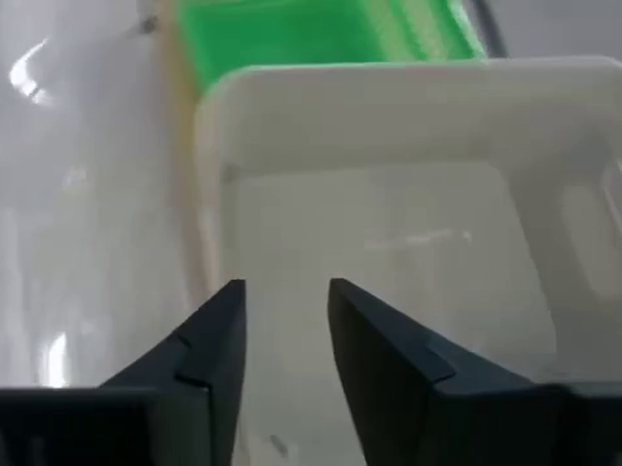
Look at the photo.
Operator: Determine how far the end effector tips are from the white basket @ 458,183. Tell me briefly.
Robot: Approximately 22.1 centimeters.
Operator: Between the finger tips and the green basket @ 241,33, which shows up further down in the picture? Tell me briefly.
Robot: In the picture, the finger tips appear further down.
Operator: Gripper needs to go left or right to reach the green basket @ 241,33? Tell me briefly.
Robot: Left!
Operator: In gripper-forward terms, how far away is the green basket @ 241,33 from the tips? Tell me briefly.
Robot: Around 21.4 centimeters to go.
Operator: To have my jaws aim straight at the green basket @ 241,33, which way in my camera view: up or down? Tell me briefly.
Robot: Go up to aim at the green basket @ 241,33.
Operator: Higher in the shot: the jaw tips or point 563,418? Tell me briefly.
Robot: In the shot, the jaw tips appear higher than point 563,418.
